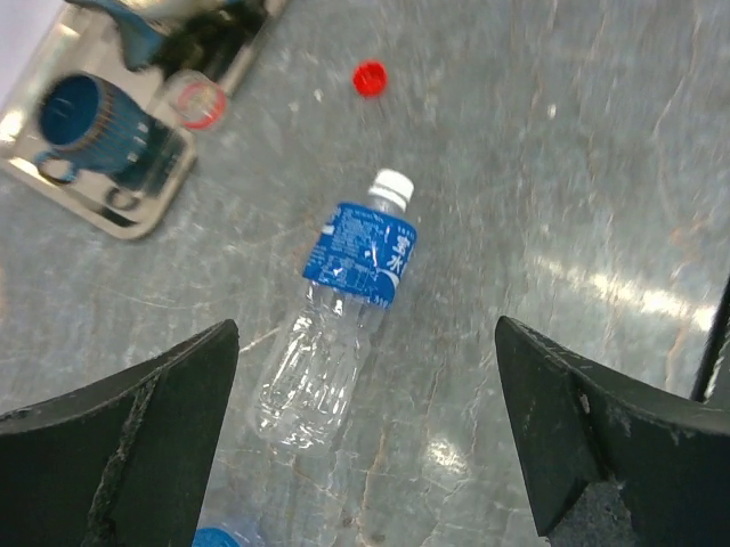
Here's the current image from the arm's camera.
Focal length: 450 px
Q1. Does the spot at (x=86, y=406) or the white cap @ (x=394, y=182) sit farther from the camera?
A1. the white cap @ (x=394, y=182)

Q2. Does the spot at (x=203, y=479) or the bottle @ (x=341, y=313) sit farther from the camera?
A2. the bottle @ (x=341, y=313)

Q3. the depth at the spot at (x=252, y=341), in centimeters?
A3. 37.6 centimeters

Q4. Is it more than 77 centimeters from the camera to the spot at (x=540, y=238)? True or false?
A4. false

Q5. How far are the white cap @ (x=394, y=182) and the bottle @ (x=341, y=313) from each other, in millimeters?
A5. 113 millimeters

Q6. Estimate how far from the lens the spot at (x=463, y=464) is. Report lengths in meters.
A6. 0.319 meters

